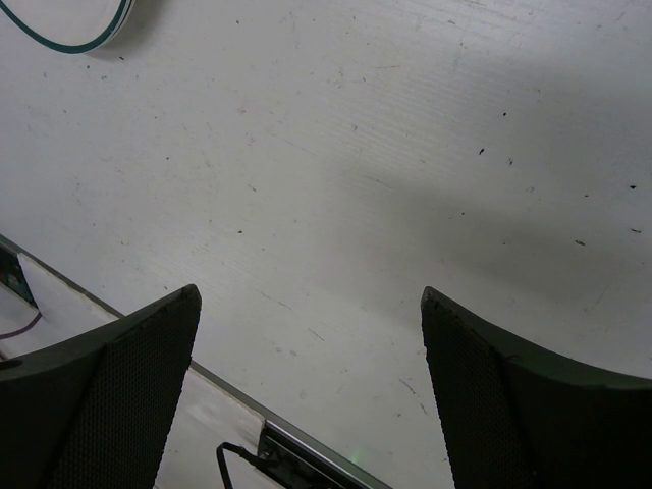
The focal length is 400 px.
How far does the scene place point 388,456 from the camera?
35.5 centimetres

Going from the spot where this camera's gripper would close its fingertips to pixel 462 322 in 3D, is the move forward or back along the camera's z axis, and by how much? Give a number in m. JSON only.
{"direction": "back", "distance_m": 0.044}

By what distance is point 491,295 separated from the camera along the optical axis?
227 millimetres

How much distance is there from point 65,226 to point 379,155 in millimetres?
390

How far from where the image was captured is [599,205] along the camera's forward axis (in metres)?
0.179

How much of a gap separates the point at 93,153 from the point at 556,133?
0.354 metres

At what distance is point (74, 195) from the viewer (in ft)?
1.305

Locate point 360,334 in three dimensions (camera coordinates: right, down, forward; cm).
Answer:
(2.5, 6.2, 29.5)

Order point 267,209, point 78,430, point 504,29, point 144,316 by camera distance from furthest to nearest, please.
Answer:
point 267,209 > point 504,29 > point 144,316 > point 78,430

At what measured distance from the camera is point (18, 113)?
37.6 centimetres

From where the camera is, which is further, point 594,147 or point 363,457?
point 363,457

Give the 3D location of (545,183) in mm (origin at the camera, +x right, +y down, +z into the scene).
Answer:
(103, -31, 185)

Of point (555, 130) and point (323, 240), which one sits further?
point (323, 240)

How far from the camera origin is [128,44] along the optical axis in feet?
0.876

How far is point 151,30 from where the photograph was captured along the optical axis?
0.252 metres

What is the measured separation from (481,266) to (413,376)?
0.360 feet

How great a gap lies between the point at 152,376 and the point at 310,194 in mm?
166

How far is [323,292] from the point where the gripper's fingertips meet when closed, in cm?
14.4

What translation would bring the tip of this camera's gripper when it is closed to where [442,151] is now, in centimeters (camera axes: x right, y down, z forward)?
(6.5, -6.7, 5.2)

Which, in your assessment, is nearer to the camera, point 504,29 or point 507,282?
point 504,29

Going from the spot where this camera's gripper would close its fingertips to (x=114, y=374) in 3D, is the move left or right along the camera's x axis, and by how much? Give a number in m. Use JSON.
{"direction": "left", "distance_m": 0.042}

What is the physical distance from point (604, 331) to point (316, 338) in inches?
7.66

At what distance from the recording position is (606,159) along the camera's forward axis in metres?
0.169

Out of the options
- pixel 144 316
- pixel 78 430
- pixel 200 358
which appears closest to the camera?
pixel 78 430

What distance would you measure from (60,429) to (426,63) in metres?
0.191

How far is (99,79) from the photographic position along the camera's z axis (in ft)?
0.979

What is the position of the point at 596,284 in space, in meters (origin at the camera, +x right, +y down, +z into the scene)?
(0.134, 0.017, 0.196)
